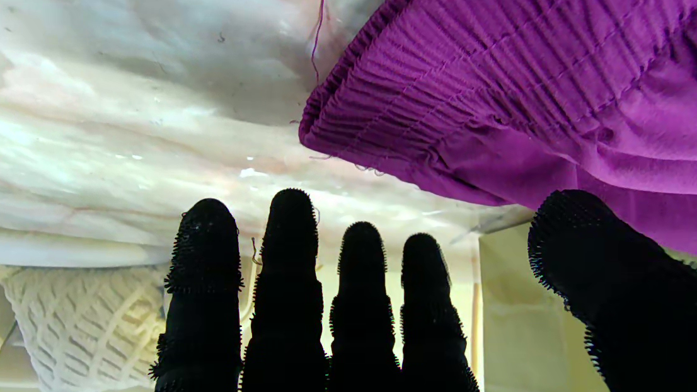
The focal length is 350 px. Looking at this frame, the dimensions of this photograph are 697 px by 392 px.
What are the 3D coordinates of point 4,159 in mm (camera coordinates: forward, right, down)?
(209, -203, -21)

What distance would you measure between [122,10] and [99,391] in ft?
1.570

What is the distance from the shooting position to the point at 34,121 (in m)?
0.159

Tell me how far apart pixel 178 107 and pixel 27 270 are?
1.616 feet

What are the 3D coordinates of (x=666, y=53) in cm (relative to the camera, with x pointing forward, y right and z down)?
(7.3, 7.0, -3.1)

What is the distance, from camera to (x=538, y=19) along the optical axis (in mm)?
69

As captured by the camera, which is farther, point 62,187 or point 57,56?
point 62,187

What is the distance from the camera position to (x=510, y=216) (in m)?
0.216

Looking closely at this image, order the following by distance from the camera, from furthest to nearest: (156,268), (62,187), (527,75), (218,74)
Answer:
1. (156,268)
2. (62,187)
3. (218,74)
4. (527,75)

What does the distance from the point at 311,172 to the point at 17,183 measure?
0.226m

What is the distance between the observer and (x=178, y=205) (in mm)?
268

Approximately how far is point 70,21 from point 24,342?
1.603ft

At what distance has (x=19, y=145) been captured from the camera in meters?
0.186

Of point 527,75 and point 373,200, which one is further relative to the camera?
point 373,200

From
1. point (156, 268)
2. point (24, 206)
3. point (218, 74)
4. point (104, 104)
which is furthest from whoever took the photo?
point (156, 268)

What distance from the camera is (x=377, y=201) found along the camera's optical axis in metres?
0.213

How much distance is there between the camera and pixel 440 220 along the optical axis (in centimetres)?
23.7

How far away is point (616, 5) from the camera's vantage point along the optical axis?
6.5 centimetres

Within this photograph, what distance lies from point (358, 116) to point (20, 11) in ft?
0.316

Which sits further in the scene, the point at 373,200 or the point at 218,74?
the point at 373,200

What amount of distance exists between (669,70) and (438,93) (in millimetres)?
51

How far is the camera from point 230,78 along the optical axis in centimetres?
11.6

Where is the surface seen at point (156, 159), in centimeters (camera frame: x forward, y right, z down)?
(18.7, -10.2, -1.9)
